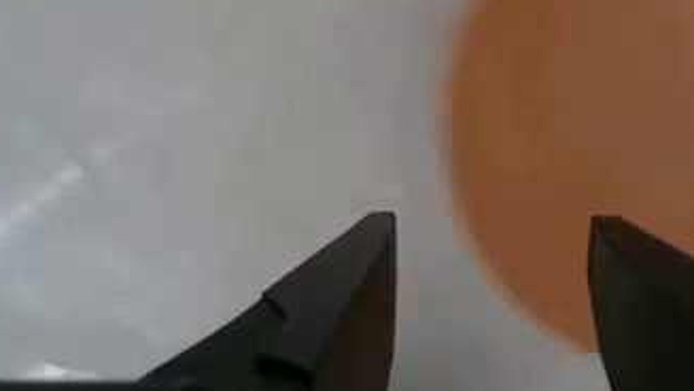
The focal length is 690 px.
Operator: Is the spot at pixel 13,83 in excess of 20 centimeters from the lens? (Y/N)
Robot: Y
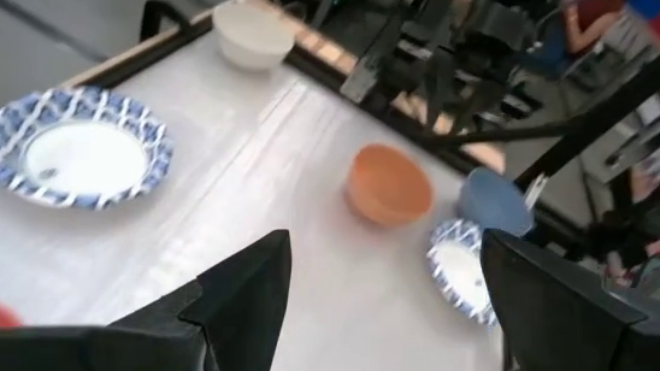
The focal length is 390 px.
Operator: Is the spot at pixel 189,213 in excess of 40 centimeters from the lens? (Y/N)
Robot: Y
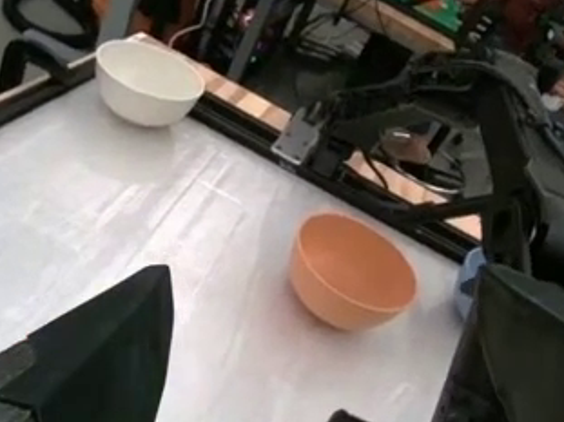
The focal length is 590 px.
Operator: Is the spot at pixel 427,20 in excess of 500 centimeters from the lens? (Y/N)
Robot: N
